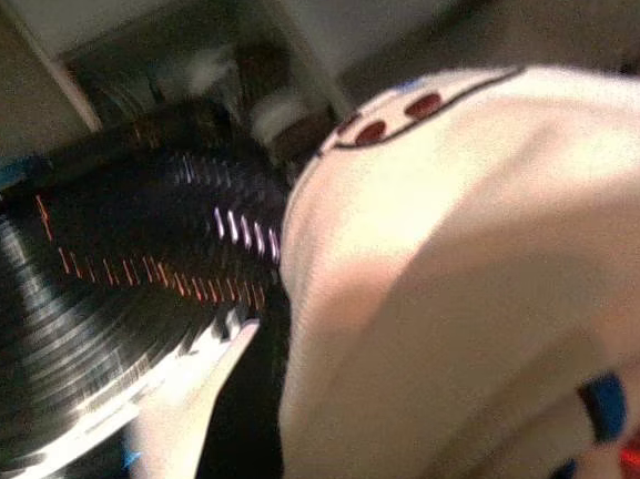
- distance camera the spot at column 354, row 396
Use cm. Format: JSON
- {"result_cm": 7.4}
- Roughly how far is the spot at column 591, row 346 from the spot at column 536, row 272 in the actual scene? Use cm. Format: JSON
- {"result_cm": 1.5}
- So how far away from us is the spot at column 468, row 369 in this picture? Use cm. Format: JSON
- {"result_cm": 7.7}
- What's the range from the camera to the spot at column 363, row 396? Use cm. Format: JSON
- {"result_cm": 7.4}
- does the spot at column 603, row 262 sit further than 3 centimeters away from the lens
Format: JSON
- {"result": true}
